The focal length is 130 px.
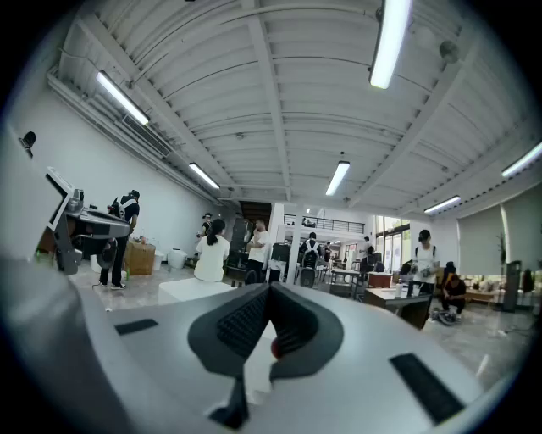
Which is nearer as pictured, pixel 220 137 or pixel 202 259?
pixel 202 259

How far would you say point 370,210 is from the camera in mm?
3429

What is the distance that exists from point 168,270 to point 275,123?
157.27 inches

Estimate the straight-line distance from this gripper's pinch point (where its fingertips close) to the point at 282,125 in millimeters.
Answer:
2002

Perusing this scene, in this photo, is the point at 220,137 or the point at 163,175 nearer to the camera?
the point at 220,137

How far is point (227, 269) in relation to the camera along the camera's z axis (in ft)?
12.405

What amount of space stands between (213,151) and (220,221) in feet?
5.744

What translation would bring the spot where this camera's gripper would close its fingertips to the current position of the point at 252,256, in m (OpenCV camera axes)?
(-0.402, 0.677, 2.321)

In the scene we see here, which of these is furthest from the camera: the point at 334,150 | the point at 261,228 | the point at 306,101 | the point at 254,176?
the point at 254,176

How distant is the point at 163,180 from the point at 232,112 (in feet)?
9.551

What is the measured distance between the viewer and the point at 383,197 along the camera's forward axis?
283.4 cm

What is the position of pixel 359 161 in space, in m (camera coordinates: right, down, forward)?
(1.549, -1.041, 1.958)

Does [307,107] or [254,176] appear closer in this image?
[307,107]

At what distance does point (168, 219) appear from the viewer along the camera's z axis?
125.91 inches

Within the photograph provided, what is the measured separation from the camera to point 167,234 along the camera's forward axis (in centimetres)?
317.4

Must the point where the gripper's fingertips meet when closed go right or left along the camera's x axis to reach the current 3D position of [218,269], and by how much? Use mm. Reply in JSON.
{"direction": "left", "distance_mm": 696}

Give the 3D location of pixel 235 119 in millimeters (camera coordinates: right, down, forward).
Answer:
(-563, -1482, 1582)

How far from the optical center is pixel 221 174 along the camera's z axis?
300.2cm

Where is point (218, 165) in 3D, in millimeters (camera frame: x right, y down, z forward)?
(-1306, -1268, 2790)

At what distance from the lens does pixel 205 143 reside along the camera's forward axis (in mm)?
2163

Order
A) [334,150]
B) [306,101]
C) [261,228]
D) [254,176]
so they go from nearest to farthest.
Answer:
[306,101] < [334,150] < [261,228] < [254,176]

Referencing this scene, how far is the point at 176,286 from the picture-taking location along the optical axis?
3.363 feet

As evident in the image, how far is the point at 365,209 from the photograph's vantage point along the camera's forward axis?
3.460 meters

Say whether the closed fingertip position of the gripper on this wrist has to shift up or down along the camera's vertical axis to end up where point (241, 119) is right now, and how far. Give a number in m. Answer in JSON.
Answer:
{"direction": "up", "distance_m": 1.522}

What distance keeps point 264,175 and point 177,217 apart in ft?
9.871

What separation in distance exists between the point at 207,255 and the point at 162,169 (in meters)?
2.603

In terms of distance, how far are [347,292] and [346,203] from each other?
2.574m
